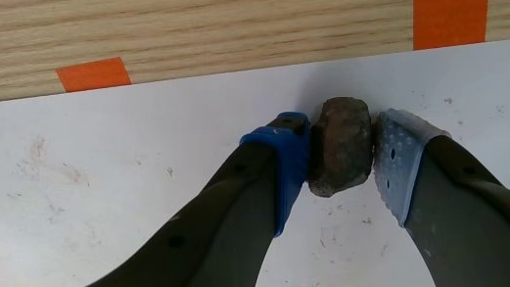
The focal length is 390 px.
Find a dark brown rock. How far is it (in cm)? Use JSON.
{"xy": [340, 166], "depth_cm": 12.2}
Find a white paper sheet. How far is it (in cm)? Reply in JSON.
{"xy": [94, 167], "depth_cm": 12.5}
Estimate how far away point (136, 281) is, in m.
0.066
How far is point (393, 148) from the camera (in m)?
0.117
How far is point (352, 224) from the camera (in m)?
0.135
